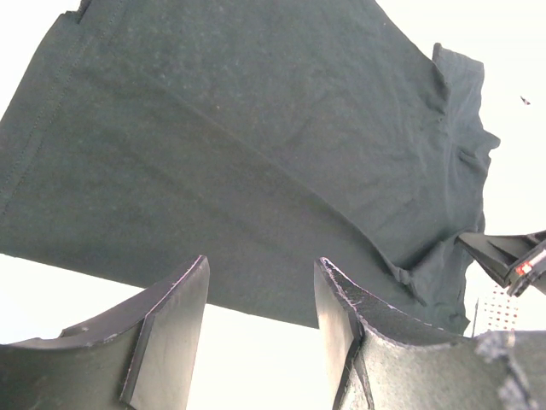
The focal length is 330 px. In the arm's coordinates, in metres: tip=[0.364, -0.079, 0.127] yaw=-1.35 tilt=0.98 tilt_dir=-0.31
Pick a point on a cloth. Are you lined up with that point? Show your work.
Cloth: at (256, 155)
Spot straight below the gripper: (166, 235)
Gap right in the image ≈ 0.079 m
Gap up in the image ≈ 0.063 m
Image right, in the arm's axes = (cos(yaw), sin(yaw)) = (cos(-1.35), sin(-1.35)) = (0.219, -0.976)
Image up, in the arm's axes = (-sin(yaw), cos(yaw)) = (0.976, 0.219)
Move = gap right × image right + gap up × image up = 0.079 × (0.219, -0.976) + 0.063 × (0.976, 0.219) = (0.079, -0.063) m
New position = tip + move = (0.364, -0.079) + (0.079, -0.063) = (0.443, -0.142) m
Length of the move = √(0.079² + (-0.063)²) = 0.101 m
Lined up (within 0.02 m)? 0.101 ≥ 0.02, so no
